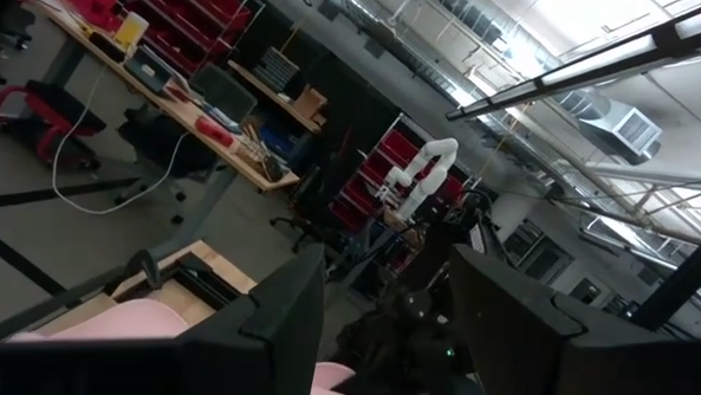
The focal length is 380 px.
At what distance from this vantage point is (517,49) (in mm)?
3639

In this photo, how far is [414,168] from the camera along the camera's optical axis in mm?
2565

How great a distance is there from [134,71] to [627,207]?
521.3cm

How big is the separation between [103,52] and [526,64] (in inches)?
140.41

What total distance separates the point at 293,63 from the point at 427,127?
1816mm

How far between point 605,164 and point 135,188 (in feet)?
15.542

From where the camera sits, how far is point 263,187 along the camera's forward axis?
1.907 m

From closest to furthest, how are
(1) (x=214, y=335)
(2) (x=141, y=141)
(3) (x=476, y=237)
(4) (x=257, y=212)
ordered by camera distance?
(1) (x=214, y=335) → (3) (x=476, y=237) → (2) (x=141, y=141) → (4) (x=257, y=212)

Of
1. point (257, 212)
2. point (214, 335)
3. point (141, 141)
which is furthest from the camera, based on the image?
point (257, 212)

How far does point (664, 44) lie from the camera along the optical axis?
63.52 inches

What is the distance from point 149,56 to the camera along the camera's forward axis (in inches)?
74.90

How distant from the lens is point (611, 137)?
3.673 metres

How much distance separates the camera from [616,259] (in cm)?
476.3

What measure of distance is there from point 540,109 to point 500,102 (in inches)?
40.84

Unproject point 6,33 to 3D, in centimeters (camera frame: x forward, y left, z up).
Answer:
(236.0, 210.9, 100.4)

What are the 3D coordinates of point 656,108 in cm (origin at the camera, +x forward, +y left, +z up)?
(341.9, -278.4, 81.2)

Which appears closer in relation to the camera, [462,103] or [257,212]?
[257,212]

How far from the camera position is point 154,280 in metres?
0.632

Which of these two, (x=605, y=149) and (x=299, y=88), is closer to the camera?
(x=605, y=149)

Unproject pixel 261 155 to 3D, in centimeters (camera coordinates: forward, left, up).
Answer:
(214.5, 49.4, 23.4)

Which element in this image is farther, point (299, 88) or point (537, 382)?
point (299, 88)

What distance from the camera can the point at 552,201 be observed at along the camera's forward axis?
4.867 meters

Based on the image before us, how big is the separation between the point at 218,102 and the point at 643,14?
2955 millimetres
